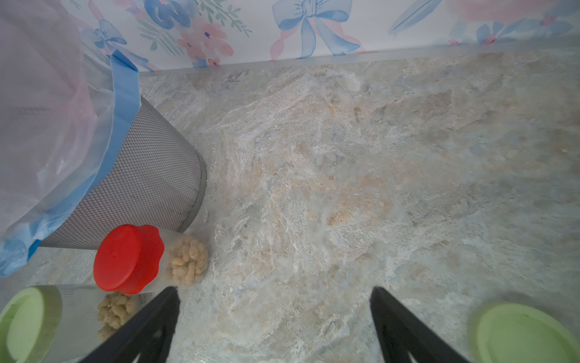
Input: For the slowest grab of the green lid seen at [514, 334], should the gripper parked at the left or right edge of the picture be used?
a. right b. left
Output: b
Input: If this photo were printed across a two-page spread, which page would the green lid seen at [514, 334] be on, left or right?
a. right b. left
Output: a
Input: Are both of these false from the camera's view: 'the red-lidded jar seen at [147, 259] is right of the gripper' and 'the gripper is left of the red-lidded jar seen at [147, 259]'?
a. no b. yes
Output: b
